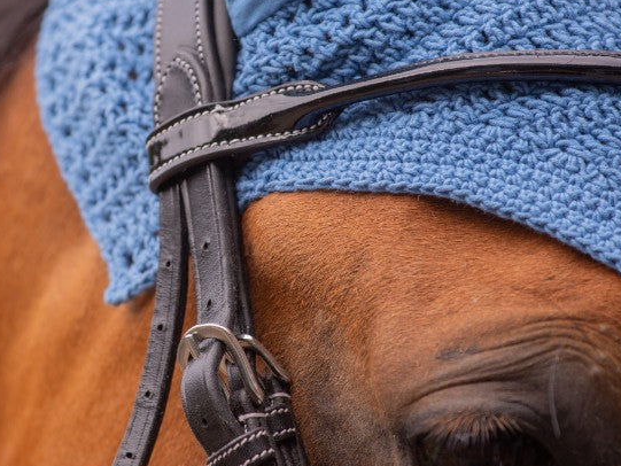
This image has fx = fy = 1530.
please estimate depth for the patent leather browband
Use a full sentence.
From the look of it, the patent leather browband is 0.426m from the camera.
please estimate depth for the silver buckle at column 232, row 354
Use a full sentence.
From the look of it, the silver buckle at column 232, row 354 is 0.427m from the camera.
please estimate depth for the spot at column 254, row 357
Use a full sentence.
From the look of it, the spot at column 254, row 357 is 0.435m from the camera.
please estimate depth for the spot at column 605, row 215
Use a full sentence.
From the look of it, the spot at column 605, row 215 is 0.411m from the camera.
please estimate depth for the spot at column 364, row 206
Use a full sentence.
From the look of it, the spot at column 364, row 206 is 0.434m from the camera.
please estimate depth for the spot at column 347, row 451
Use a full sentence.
From the look of it, the spot at column 347, row 451 is 0.425m from the camera.
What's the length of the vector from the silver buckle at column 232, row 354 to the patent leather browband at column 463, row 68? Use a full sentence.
A string stretched from the silver buckle at column 232, row 354 to the patent leather browband at column 463, row 68 would measure 0.103m.
